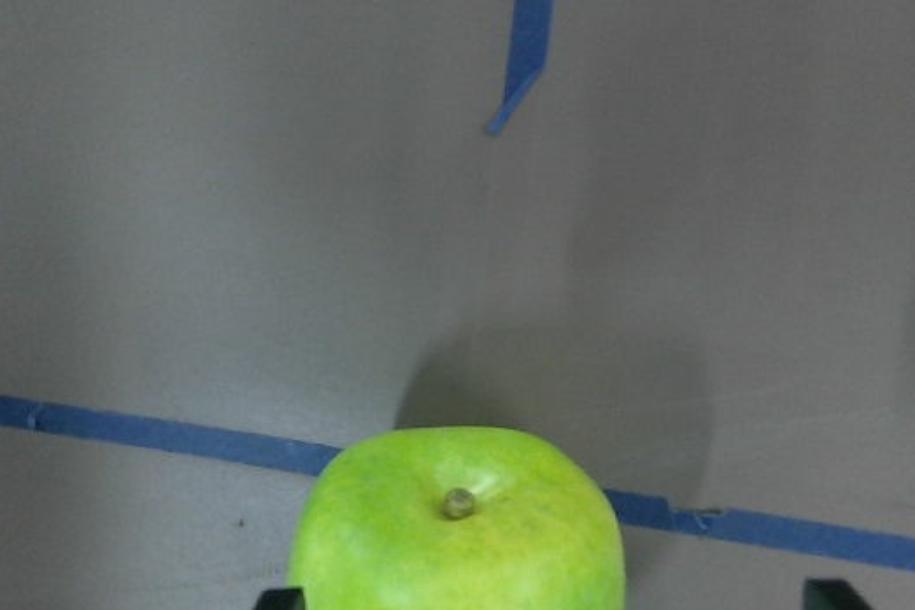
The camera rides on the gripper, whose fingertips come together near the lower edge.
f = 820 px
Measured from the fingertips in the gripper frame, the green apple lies 2 centimetres left, 0 centimetres up and 1 centimetre forward.
